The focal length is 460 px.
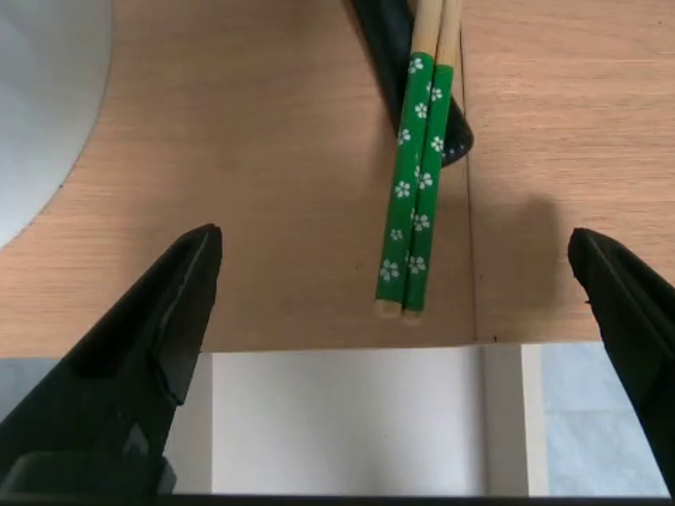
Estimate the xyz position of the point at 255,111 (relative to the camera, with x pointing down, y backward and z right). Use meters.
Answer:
(-0.046, -0.151, -0.026)

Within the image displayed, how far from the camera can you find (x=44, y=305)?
0.148 metres

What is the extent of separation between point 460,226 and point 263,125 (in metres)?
0.071

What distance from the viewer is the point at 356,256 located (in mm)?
145

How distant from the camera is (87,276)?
0.148 meters

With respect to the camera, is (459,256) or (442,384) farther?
(442,384)

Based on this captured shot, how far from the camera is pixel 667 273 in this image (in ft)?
0.455

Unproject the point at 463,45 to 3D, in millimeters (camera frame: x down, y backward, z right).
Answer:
(-69, -151, 42)

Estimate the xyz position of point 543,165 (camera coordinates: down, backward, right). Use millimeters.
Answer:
(-28, -145, 67)

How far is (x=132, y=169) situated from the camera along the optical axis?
0.495 feet

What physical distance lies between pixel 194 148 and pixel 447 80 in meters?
0.082

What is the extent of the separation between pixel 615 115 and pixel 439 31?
0.064m

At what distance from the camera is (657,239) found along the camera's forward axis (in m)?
0.140

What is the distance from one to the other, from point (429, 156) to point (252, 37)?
0.072 meters

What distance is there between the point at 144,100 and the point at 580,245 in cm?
14.0

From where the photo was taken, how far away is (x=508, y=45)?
15.1 cm

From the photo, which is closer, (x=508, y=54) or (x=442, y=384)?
(x=508, y=54)

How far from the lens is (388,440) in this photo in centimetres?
52.2

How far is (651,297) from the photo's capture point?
0.302 ft

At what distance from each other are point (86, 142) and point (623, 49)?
179 millimetres
